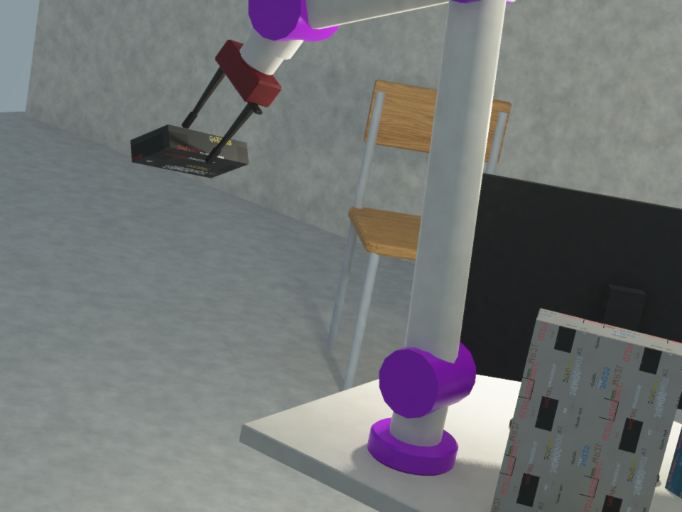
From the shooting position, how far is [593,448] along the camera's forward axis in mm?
1814

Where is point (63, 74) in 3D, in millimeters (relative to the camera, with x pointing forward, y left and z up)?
(6500, 1316, 861)

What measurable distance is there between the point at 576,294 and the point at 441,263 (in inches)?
11.27

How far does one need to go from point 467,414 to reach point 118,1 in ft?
14.47

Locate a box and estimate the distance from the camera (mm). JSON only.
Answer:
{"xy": [187, 151], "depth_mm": 2136}

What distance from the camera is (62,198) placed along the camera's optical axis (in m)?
5.36

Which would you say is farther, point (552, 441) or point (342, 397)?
point (342, 397)

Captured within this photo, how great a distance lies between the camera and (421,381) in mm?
1934

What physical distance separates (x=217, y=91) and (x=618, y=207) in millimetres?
4040

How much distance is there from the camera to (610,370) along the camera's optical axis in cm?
178.5

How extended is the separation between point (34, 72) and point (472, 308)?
4923mm

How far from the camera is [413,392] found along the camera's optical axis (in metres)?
1.95

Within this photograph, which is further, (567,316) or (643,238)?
(643,238)

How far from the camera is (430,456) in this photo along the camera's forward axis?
1.96m

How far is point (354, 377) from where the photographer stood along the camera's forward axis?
406.6 cm

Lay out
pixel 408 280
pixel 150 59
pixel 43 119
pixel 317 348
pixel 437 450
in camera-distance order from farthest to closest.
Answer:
pixel 43 119, pixel 150 59, pixel 408 280, pixel 317 348, pixel 437 450

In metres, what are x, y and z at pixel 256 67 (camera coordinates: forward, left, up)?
(2.095, 0.130, 0.287)

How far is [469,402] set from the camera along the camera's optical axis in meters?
2.29
